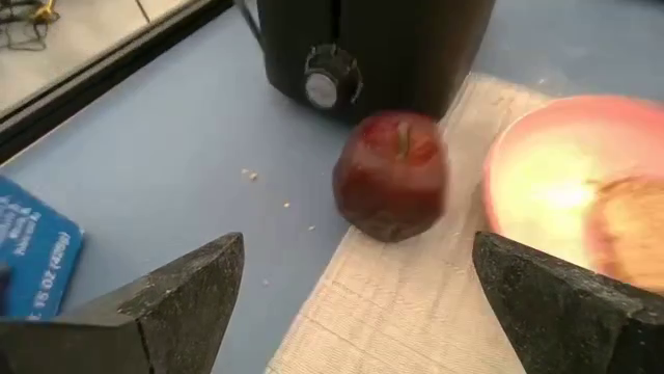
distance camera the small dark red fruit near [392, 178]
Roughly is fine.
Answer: 15 cm
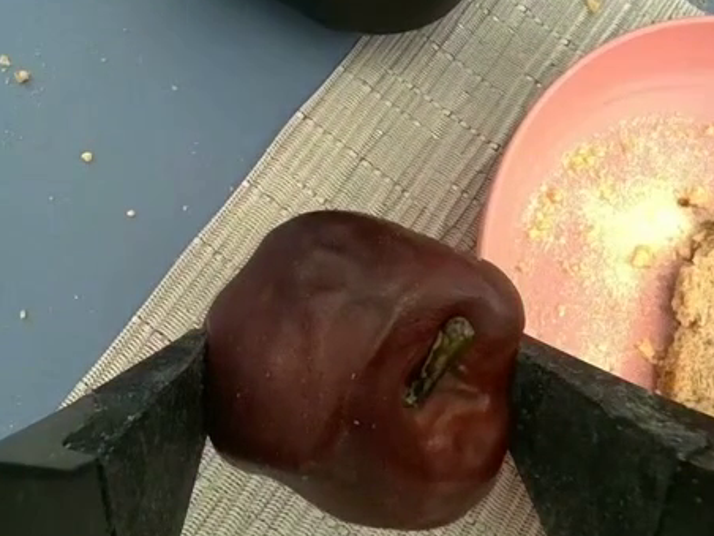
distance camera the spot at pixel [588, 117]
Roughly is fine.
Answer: 19 cm
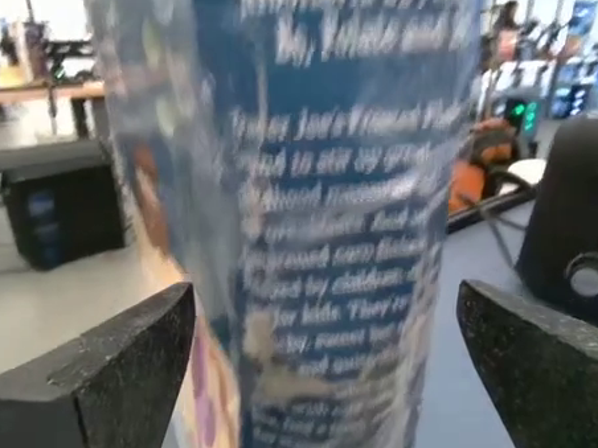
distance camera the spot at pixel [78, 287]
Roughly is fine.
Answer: 191 cm
